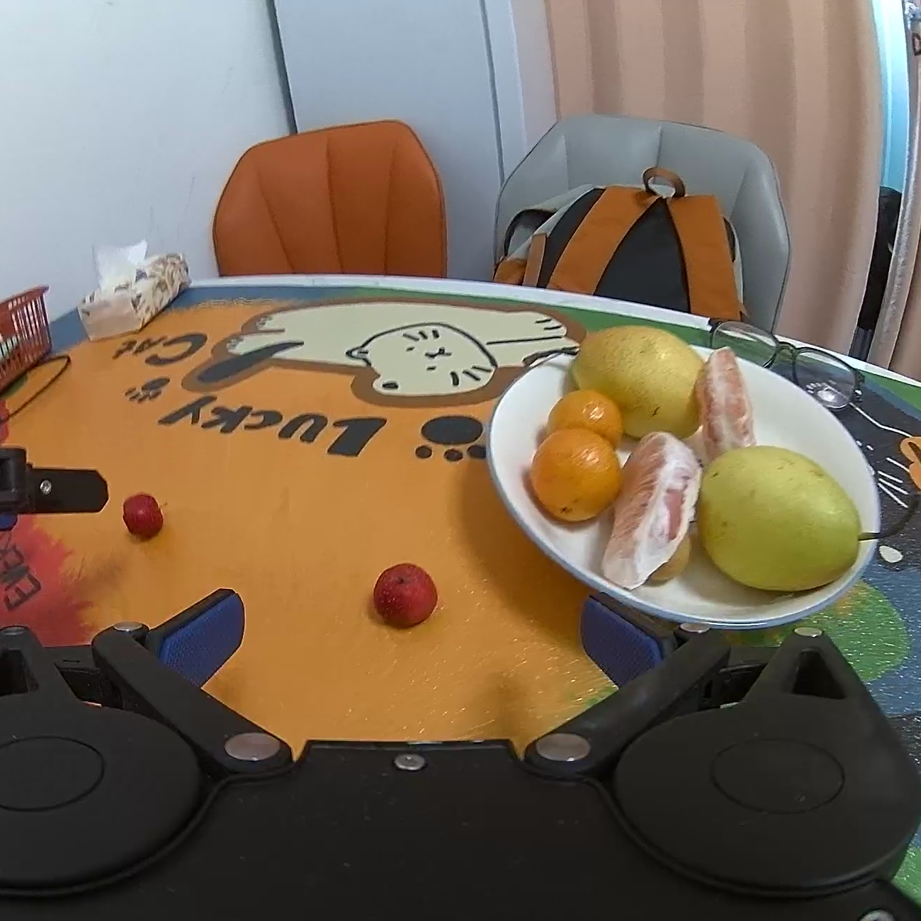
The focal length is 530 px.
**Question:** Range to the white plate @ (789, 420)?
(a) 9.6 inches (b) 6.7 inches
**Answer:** a

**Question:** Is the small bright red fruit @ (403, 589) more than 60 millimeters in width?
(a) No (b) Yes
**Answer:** a

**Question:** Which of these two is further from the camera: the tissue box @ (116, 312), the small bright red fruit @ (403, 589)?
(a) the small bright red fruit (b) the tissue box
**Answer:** b

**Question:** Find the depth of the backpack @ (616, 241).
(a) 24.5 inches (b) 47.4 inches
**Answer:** a

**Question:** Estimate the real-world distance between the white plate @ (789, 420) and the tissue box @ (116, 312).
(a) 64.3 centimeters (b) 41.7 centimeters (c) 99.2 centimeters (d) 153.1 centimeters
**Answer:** a

